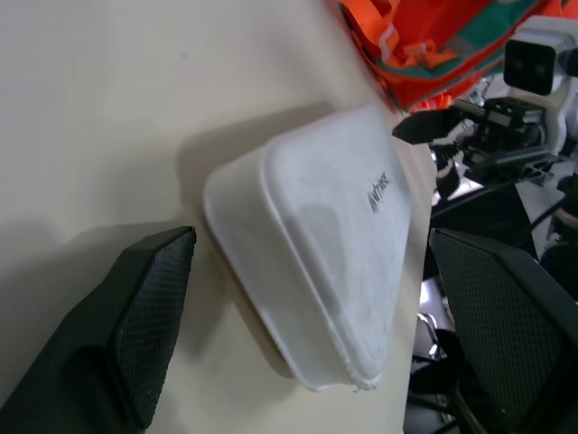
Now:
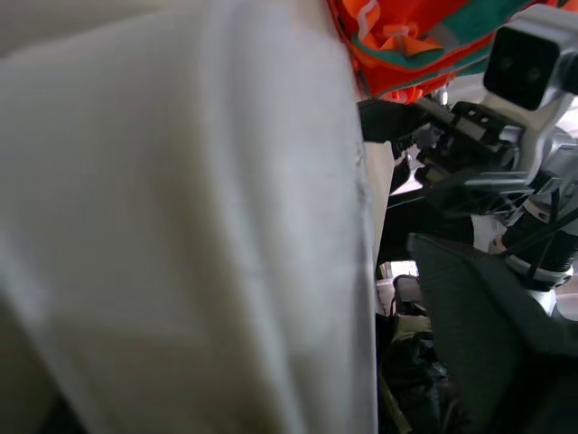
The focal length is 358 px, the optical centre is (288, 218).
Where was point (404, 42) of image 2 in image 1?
[424, 57]
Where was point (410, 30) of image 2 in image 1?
[427, 46]
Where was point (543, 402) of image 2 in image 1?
on the gripper
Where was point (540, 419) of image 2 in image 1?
on the gripper
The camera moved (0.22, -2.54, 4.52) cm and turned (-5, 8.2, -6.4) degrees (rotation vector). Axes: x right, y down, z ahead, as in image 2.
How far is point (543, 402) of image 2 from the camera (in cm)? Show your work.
Same point in image 1: it moves with the camera, so can't triangulate
Depth ≈ 6.2 cm
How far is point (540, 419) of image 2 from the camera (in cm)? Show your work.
Same point in image 1: it moves with the camera, so can't triangulate
Depth ≈ 6.2 cm
